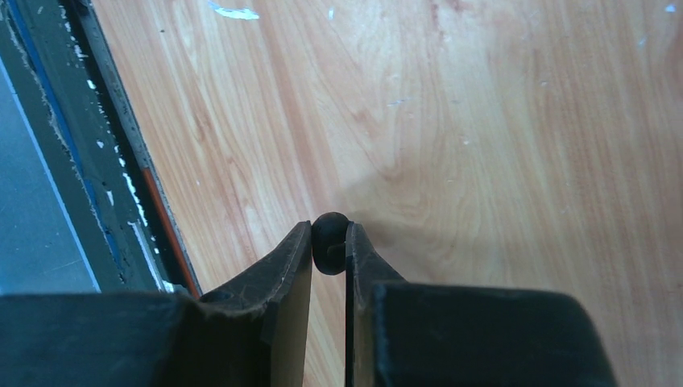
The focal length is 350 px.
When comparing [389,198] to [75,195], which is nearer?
[389,198]

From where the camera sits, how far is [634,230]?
4.27 inches

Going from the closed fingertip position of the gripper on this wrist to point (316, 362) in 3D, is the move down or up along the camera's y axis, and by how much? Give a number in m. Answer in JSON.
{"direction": "down", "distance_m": 0.082}

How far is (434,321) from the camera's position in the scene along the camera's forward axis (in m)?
0.032

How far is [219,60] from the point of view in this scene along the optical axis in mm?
178

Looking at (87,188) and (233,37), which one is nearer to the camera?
(233,37)

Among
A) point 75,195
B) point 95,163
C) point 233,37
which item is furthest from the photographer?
point 75,195

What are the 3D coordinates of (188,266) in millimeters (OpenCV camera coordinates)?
(-112, 56, 257)

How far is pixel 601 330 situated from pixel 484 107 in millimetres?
89

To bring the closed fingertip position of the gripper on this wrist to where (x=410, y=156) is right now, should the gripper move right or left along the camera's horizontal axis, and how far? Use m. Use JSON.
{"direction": "right", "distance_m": 0.035}

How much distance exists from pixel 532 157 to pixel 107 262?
33.5 centimetres

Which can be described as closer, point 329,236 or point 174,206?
point 329,236

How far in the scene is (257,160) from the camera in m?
0.183

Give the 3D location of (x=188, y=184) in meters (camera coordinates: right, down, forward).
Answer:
(-0.095, -0.005, 0.219)

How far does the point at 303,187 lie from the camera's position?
172mm

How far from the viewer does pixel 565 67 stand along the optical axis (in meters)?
0.106

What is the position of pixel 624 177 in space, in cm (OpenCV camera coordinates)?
(8.9, -0.4, 10.6)

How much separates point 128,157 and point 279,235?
0.149 m

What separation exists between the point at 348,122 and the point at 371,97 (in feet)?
0.050

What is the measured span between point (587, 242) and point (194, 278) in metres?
0.233

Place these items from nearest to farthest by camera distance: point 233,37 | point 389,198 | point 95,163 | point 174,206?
point 389,198, point 233,37, point 174,206, point 95,163

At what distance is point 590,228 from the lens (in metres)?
0.114

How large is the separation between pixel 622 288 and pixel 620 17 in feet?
0.278

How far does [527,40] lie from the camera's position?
0.110m

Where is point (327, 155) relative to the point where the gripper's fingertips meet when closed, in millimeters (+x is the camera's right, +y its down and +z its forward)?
(1, -35, 10)

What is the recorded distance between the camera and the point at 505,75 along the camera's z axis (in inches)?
4.54

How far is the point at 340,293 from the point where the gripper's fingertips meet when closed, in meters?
0.046
